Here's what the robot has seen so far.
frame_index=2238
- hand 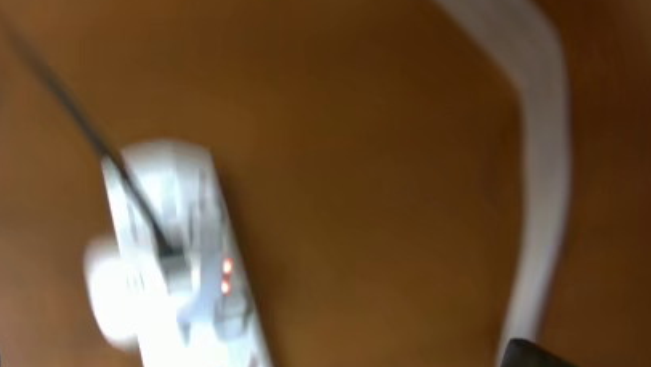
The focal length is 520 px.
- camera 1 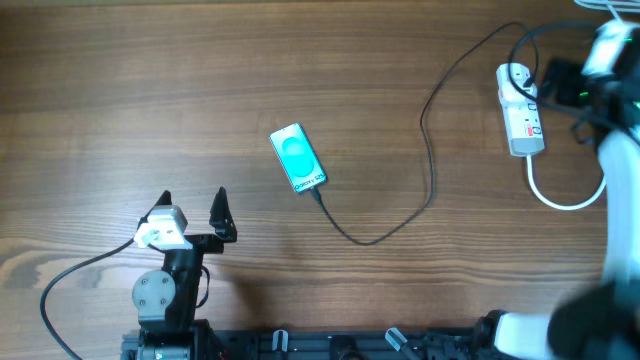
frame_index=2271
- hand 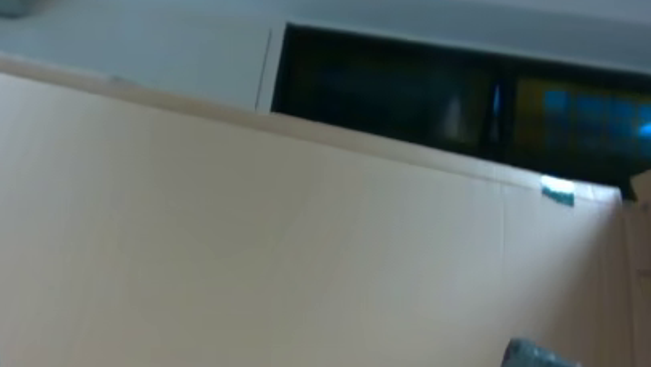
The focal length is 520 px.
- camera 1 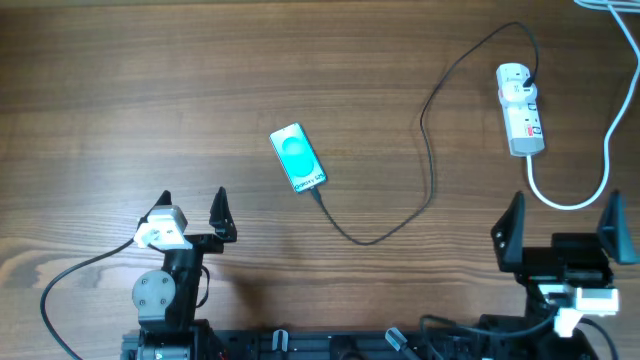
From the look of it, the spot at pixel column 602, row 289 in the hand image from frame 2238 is 37 centimeters from the camera.
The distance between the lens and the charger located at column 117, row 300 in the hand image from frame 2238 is 26 centimeters.
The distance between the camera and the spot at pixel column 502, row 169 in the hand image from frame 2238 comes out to 39 centimeters.
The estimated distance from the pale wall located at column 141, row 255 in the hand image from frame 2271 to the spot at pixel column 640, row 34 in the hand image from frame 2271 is 126 centimeters.
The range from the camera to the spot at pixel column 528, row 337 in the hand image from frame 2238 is 35 centimeters.
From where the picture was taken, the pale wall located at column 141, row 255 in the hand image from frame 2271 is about 56 centimeters away.
